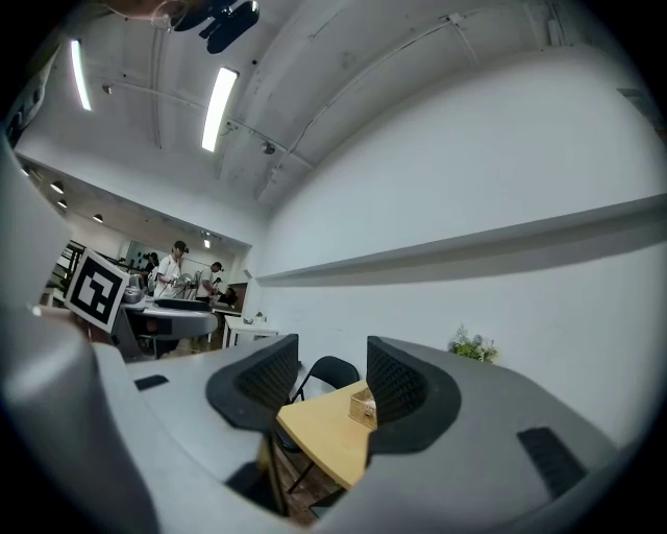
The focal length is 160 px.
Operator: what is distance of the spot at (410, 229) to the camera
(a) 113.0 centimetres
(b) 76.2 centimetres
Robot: (b)
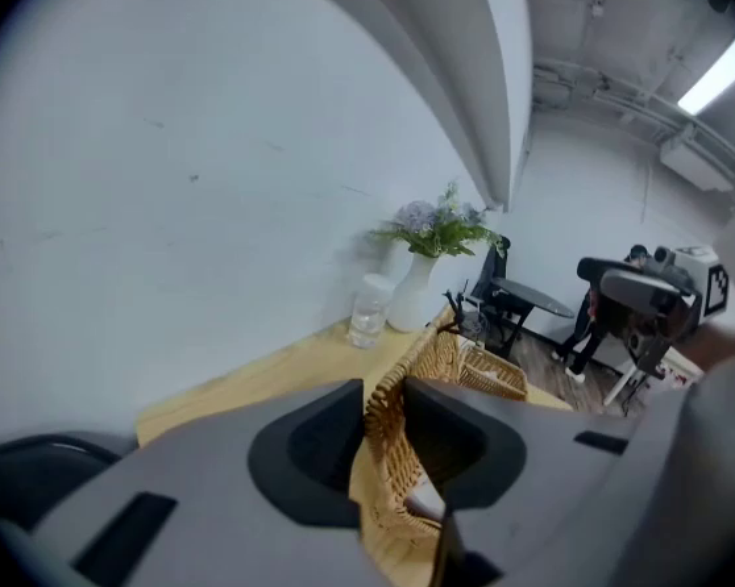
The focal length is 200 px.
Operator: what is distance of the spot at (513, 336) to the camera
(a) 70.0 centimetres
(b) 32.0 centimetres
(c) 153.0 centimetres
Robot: (c)
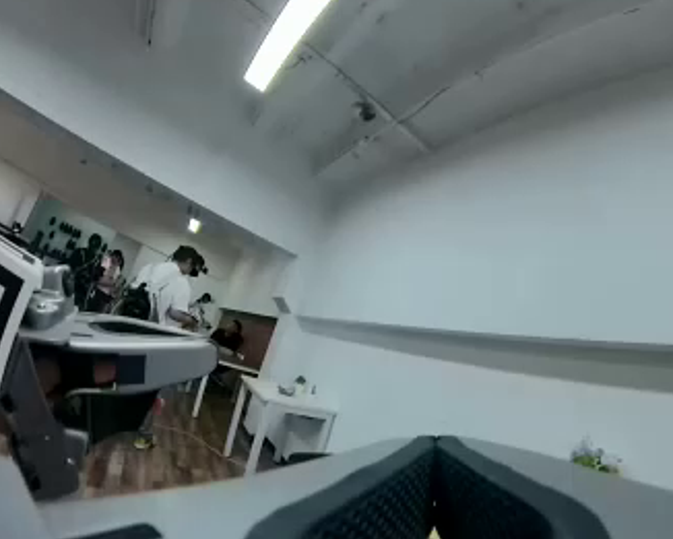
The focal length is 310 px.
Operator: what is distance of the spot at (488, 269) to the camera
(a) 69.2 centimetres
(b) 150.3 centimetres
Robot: (b)
